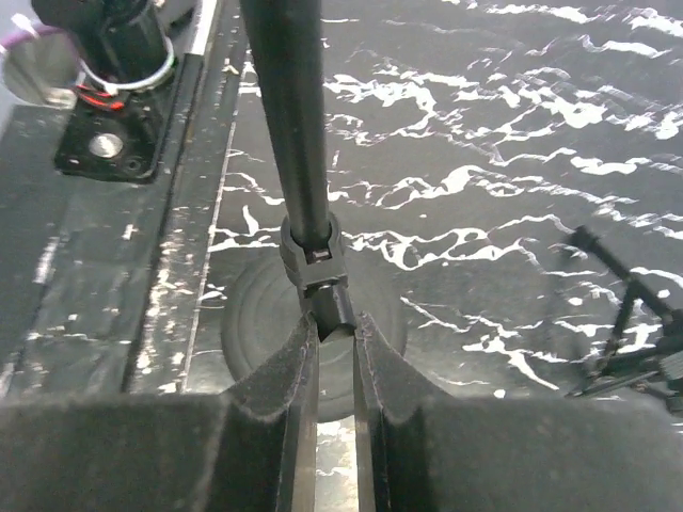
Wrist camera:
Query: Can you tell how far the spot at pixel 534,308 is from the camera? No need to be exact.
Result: 0.29 metres.
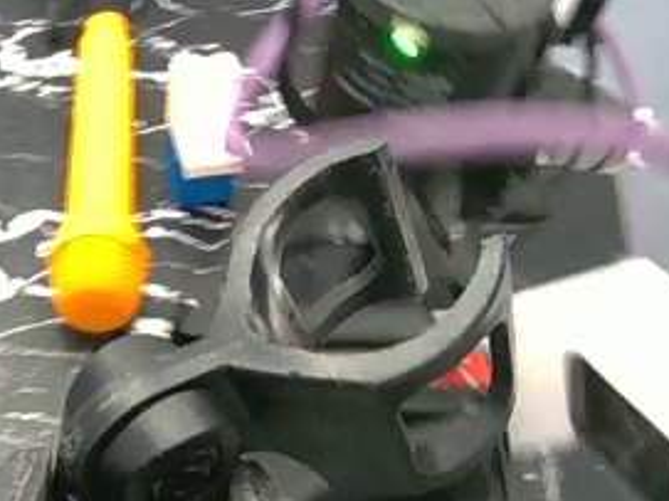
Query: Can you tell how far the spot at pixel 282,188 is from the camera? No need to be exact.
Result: 0.14 metres.
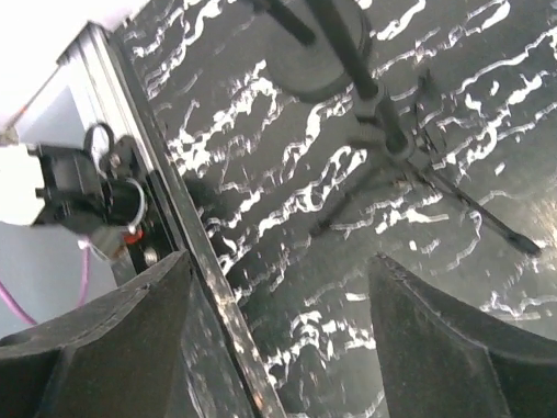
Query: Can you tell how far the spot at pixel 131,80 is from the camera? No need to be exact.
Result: 0.60 metres.
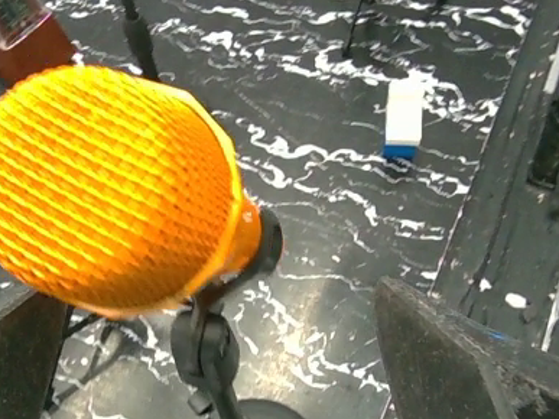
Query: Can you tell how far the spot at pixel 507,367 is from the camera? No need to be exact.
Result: 0.09 metres.
